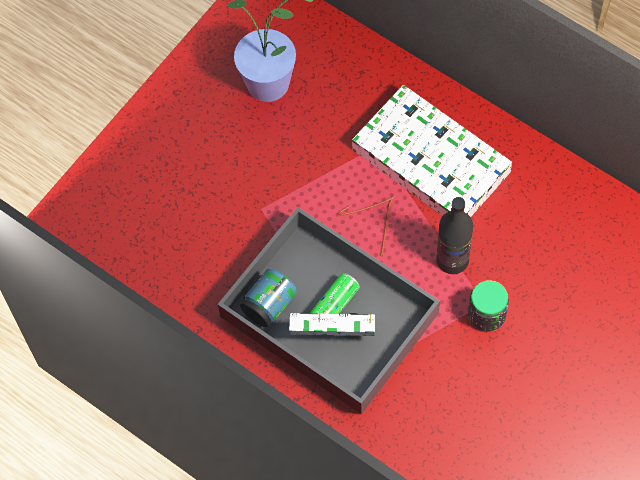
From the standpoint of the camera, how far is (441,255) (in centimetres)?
396.4

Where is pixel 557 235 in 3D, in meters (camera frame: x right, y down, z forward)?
(0.552, -0.010, 4.061)

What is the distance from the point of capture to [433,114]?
13.583ft

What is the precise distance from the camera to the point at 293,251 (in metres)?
4.059

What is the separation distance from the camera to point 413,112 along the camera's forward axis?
4144 millimetres

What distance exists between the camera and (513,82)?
408.9 cm

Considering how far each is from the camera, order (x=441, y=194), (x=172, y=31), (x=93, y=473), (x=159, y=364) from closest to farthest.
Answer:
1. (x=159, y=364)
2. (x=441, y=194)
3. (x=93, y=473)
4. (x=172, y=31)

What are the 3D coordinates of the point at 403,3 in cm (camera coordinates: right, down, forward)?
(19.7, -55.8, 412.3)

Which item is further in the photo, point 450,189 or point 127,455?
point 127,455

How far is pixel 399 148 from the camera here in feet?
13.469

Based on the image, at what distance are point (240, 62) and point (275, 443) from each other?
3.136ft

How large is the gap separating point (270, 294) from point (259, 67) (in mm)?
565

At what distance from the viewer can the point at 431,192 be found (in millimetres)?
4055

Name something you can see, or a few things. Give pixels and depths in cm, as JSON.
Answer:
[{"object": "box", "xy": [430, 153], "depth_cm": 409.7}]

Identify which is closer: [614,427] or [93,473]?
[614,427]

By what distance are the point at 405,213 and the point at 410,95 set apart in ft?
0.954

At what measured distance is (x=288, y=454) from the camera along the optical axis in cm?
370.1

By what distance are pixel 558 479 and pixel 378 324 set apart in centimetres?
53.4
